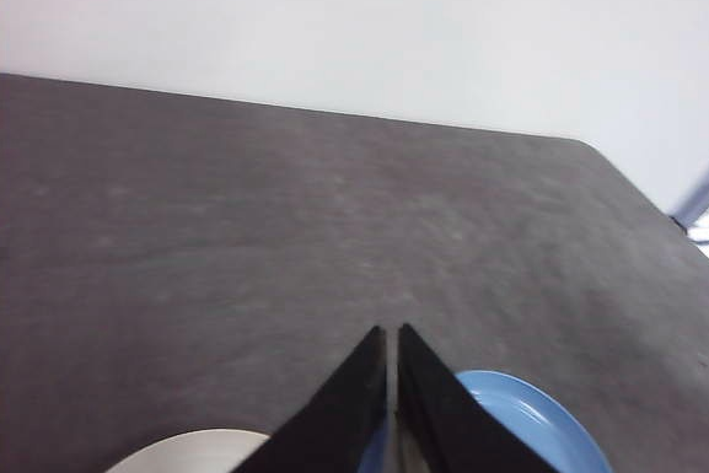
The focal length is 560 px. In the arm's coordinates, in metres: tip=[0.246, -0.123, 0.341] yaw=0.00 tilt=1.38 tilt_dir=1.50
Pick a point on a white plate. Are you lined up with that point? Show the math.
White plate: at (175, 461)
Going straight down, the gripper lands: below the picture
Error right in the picture ≈ -0.050 m
Error up in the picture ≈ 0.144 m
Picture right, in the arm's axes = (cos(yaw), sin(yaw)) = (cos(0.00), sin(0.00)) = (1.000, 0.000)
Picture up, in the arm's axes = (-sin(yaw), cos(yaw)) = (0.000, 1.000)
Move = error right × picture right + error up × picture up = -0.050 × (1.000, 0.000) + 0.144 × (0.000, 1.000) = (-0.050, 0.144) m
Goal = tip + move = (0.246, -0.123) + (-0.050, 0.144) = (0.196, 0.021) m
Length of the move = √((-0.050)² + 0.144²) = 0.152 m
Lined up (within 0.02 m)? 0.152 ≥ 0.02, so no
